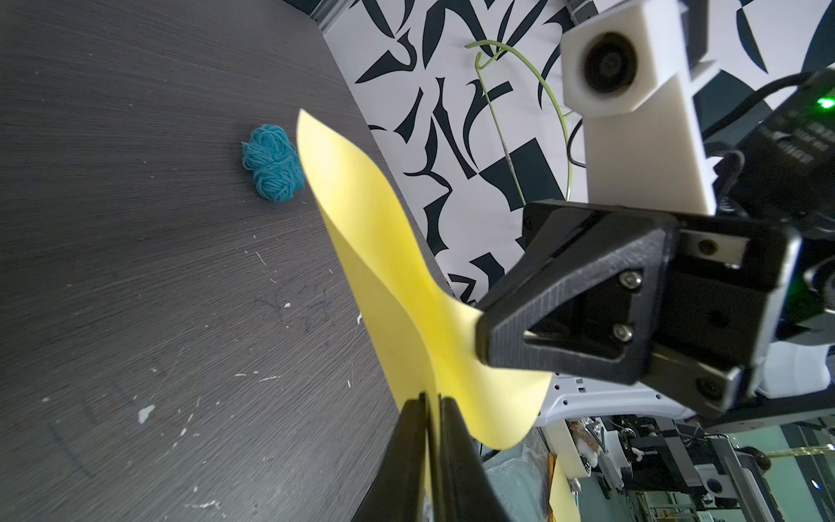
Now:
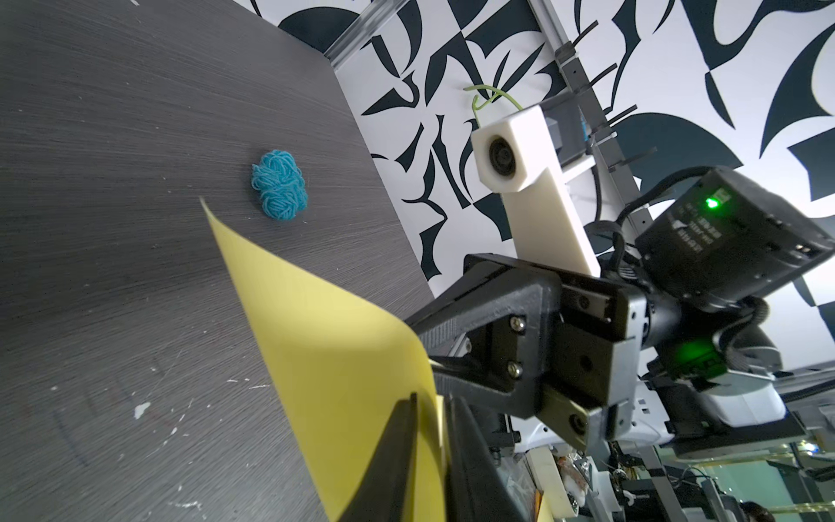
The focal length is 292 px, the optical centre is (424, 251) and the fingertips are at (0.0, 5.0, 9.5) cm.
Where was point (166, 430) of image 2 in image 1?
[175, 432]
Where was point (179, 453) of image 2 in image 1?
[191, 454]
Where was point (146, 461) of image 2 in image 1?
[156, 465]
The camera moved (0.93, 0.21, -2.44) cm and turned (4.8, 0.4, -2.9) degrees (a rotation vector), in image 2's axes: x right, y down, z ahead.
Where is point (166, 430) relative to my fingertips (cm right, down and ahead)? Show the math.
Match in image 1: (175, 432)
Lens distortion: small
With the camera's turn undone = (175, 432) rotated by (-4.8, -0.4, 2.9) degrees = (147, 455)
Shift in y = 455 − 430 = 25 px
Pixels from centre = 455 − 251 = 204 px
Depth = (focal length × move down − pixels from centre × move ahead) ÷ shift = (292 × 0.21 − 204 × (-2.44)) ÷ 25 = (61.32 − (-497.76)) ÷ 25 = 559.08 ÷ 25 = 22.4 cm
Right of the camera ≈ -19.9 cm
Down from the camera ≈ 13.0 cm
Offset = (right, down, depth) − fingertips = (-19.9, 13.0, 22.4) − (0.0, 5.0, 9.5) = (-19.9, 8.0, 12.9) cm
If I closed now, would that point be between the fingertips? no
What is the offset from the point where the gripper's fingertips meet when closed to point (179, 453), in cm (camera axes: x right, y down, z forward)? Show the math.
Match in image 1: (191, 454)
Lens distortion: small
With the camera's turn undone = (191, 454) rotated by (-4.8, -0.4, 2.9) degrees = (161, 481)
Shift in y = 481 − 453 = 28 px
Pixels from centre = 481 − 251 = 230 px
Depth = (focal length × move down − pixels from centre × move ahead) ÷ shift = (292 × 0.21 − 230 × (-2.44)) ÷ 28 = (61.32 − (-561.2)) ÷ 28 = 622.52 ÷ 28 = 22.2 cm
Right of the camera ≈ -18.7 cm
Down from the camera ≈ 14.5 cm
Offset = (right, down, depth) − fingertips = (-18.7, 14.5, 22.2) − (0.0, 5.0, 9.5) = (-18.7, 9.5, 12.7) cm
If I closed now, would that point be between the fingertips? no
